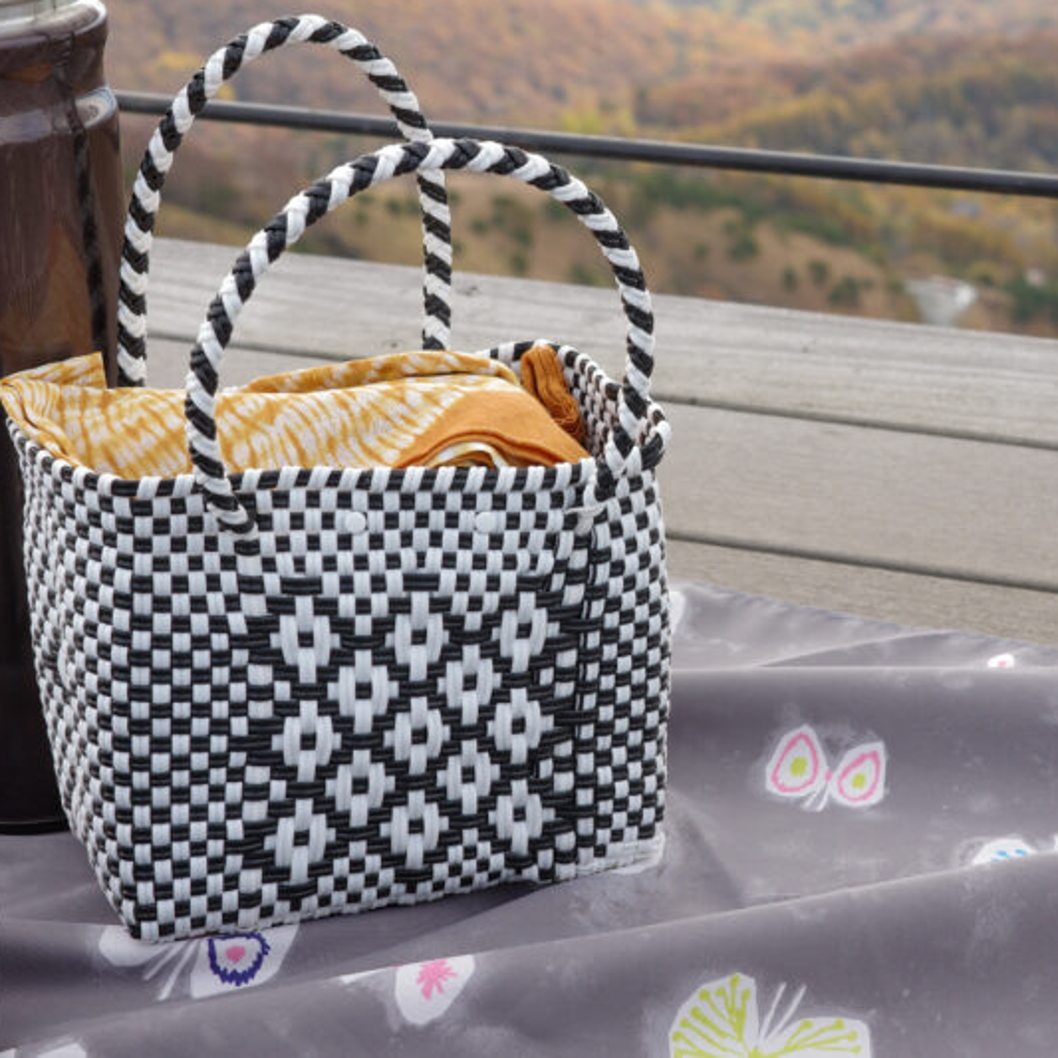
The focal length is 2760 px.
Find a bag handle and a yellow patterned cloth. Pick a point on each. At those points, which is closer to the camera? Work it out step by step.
Bag handle: pixel (354, 185), depth ≈ 76.8 cm
Yellow patterned cloth: pixel (312, 415), depth ≈ 85.5 cm
Comparison: 76.8 < 85.5
Answer: bag handle
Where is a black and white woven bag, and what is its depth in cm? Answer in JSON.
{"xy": [354, 612], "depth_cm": 79.4}
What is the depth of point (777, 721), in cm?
94.9
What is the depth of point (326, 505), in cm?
78.6
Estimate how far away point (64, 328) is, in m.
0.851
